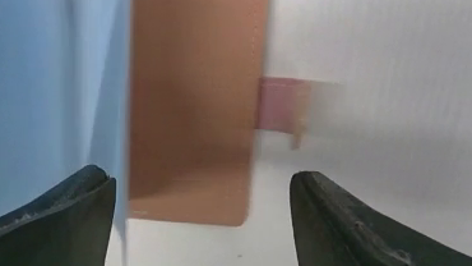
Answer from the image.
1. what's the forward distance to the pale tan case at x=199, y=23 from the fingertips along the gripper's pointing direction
6.7 cm
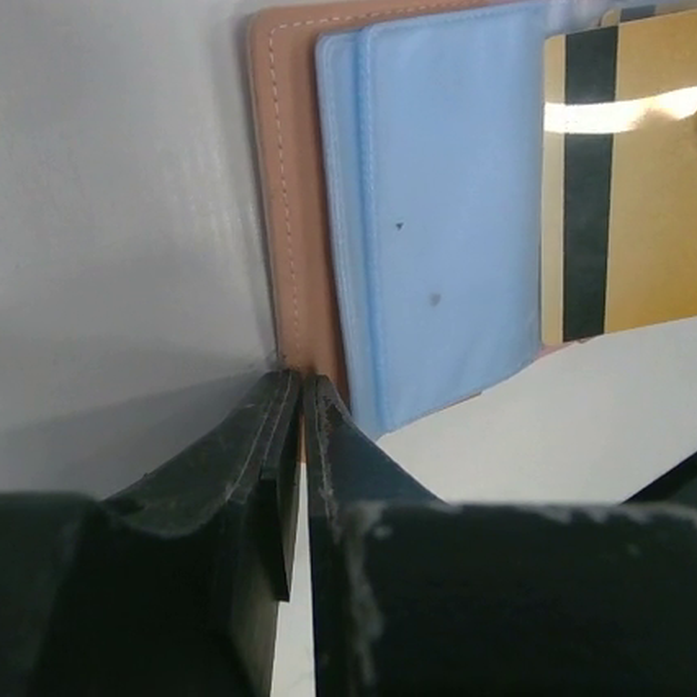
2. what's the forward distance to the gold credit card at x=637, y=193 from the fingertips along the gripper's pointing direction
4.9 cm
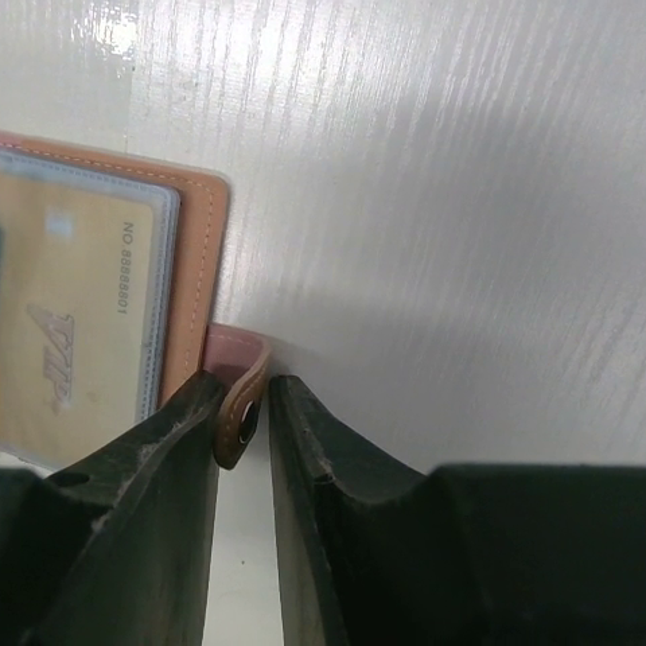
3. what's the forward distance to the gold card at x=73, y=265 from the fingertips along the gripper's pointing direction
2.1 cm
